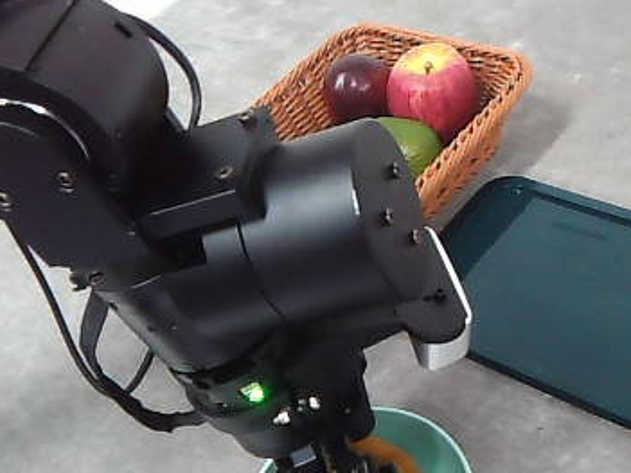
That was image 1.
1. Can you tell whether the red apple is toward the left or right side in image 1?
right
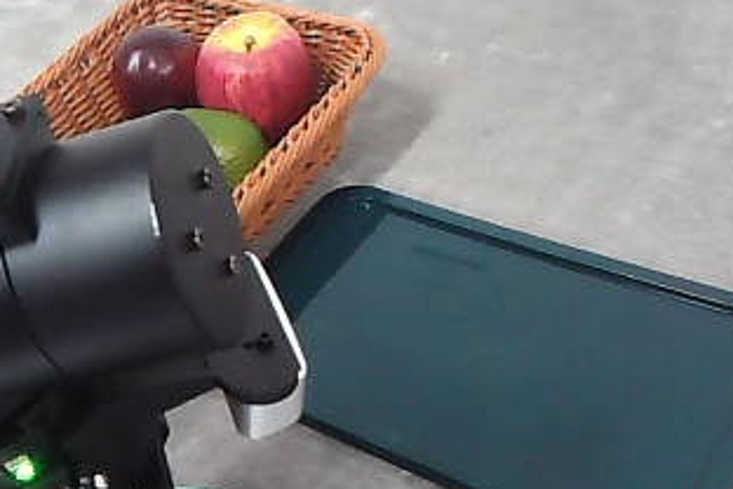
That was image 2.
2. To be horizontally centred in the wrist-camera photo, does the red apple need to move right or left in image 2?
right
